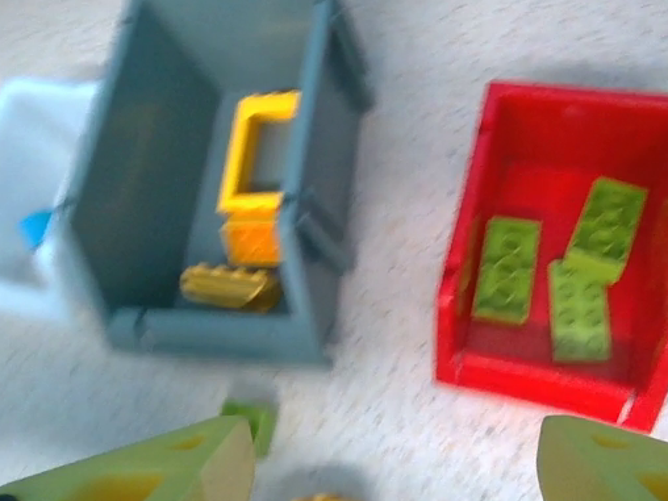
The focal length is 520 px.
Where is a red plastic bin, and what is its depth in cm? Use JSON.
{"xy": [583, 97], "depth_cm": 29.4}
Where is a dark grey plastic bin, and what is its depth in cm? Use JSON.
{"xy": [162, 100], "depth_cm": 37.5}
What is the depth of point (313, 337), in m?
0.295
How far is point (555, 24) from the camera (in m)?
0.409
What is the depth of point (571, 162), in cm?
35.4
